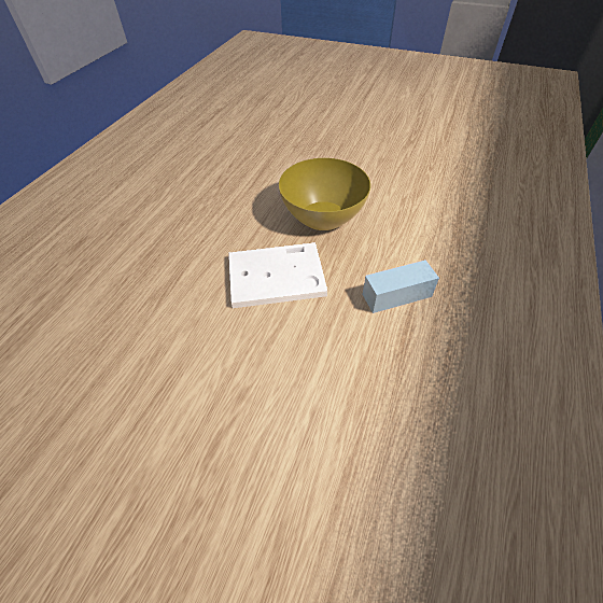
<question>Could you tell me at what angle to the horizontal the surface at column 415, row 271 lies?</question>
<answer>~0°</answer>
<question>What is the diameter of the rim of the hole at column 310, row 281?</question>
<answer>~0.022 m</answer>
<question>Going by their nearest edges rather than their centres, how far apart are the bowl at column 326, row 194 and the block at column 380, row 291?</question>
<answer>~0.098 m</answer>
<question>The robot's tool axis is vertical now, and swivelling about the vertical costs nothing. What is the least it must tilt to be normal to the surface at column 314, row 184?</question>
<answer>~56°</answer>
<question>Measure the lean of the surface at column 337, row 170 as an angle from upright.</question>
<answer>~19°</answer>
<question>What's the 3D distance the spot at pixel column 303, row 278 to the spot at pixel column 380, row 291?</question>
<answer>~0.102 m</answer>
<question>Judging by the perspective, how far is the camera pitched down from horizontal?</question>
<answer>~51°</answer>
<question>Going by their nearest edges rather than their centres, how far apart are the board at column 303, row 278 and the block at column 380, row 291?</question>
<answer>~0.044 m</answer>
